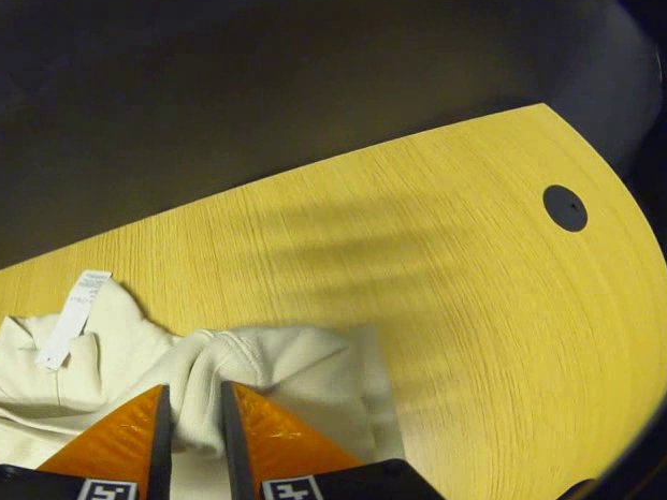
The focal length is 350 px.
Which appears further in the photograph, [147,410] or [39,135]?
[39,135]

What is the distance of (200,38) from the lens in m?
0.167

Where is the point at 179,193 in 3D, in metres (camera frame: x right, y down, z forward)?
(-0.137, -0.059, 0.286)

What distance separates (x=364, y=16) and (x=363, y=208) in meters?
0.171

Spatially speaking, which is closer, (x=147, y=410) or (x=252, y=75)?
(x=147, y=410)

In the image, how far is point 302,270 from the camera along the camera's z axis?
0.256 metres

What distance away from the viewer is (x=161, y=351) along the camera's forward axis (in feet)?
0.670

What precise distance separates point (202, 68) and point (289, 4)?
0.079 m

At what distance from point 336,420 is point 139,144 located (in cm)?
25.4

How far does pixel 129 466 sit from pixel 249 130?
0.857 feet

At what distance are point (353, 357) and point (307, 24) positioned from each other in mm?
243

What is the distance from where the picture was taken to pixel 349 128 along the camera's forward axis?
0.970 feet

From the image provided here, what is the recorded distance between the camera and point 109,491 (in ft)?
0.172

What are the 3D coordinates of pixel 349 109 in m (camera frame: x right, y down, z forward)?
(0.022, -0.132, 0.275)

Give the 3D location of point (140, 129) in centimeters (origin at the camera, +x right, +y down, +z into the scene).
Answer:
(-13.5, -10.4, 20.9)

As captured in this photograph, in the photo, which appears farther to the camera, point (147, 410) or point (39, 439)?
point (39, 439)

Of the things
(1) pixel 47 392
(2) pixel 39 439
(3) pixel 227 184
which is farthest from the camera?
(3) pixel 227 184

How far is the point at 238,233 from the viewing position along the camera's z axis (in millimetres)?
279

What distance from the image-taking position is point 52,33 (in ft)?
0.369

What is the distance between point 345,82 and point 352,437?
0.273 meters

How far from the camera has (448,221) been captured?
274mm

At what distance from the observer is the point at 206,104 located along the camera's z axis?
21.6cm

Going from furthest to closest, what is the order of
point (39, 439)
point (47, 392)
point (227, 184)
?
point (227, 184), point (47, 392), point (39, 439)
